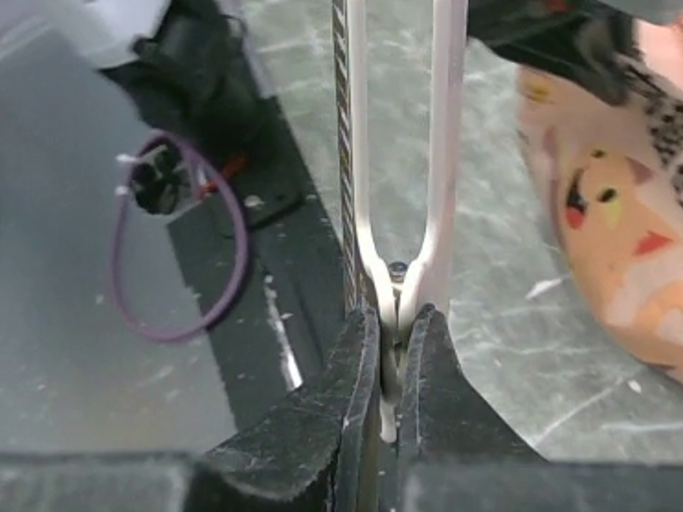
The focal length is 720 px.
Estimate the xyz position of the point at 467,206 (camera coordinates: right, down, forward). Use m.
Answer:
(0.092, -0.036, 0.519)

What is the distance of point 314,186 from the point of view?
580mm

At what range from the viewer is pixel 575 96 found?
0.379m

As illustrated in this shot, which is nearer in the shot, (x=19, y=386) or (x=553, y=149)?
(x=553, y=149)

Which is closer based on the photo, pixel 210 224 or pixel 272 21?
pixel 210 224

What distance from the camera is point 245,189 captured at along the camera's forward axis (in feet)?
1.952

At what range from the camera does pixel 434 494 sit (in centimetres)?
3.3

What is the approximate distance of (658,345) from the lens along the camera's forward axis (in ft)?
1.135

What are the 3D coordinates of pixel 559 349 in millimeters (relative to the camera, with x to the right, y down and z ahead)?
(140, 60, 455)

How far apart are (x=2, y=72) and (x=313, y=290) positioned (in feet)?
1.520

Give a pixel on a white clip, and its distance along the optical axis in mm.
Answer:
(434, 129), 133 mm

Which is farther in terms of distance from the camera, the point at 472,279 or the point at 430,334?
the point at 472,279

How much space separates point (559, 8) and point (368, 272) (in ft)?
0.554

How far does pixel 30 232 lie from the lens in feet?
2.225

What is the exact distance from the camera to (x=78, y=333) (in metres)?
0.612

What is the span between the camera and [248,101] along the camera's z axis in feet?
1.941

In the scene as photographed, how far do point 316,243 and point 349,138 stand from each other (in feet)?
1.361

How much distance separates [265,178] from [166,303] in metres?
0.125
